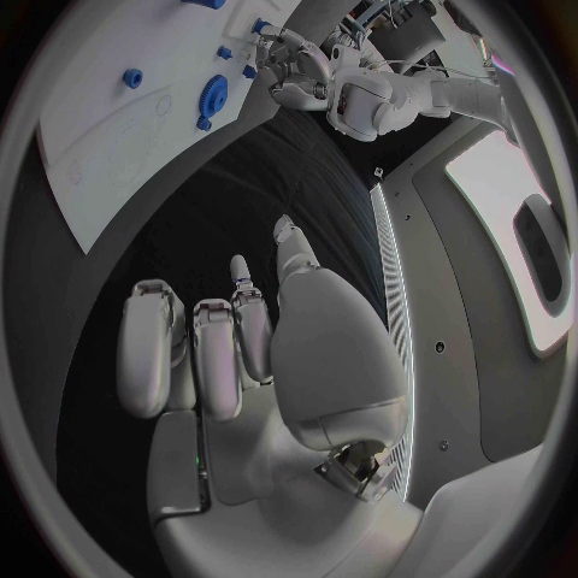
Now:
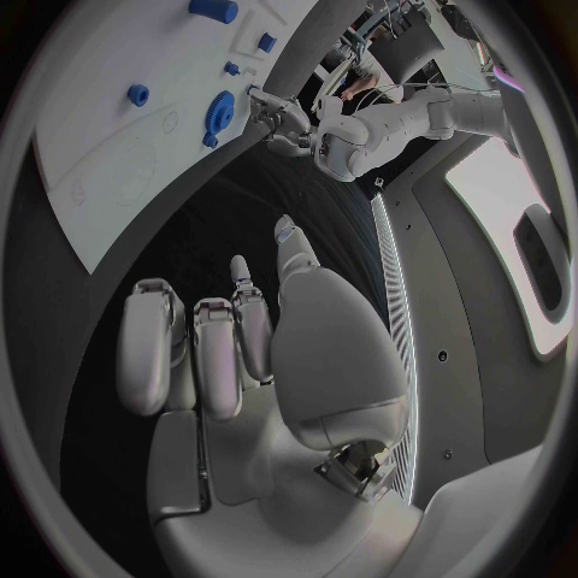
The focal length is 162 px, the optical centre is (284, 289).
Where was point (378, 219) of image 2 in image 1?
[377, 209]
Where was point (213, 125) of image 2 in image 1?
[207, 109]
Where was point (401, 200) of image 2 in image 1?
[401, 191]
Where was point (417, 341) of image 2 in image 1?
[414, 333]
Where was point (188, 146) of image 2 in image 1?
[182, 128]
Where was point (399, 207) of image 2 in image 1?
[398, 198]
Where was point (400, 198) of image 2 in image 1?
[399, 188]
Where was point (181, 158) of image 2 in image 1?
[175, 141]
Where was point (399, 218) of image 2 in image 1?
[398, 210]
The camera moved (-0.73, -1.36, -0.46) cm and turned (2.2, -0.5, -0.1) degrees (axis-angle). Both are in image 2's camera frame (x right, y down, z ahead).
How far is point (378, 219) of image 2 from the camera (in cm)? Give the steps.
Match in image 1: (377, 209)
Lens distortion: too large to triangulate
Depth ≈ 210.4 cm
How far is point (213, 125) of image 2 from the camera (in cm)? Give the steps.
Match in image 1: (207, 109)
Lens distortion: too large to triangulate
Depth ≈ 18.7 cm
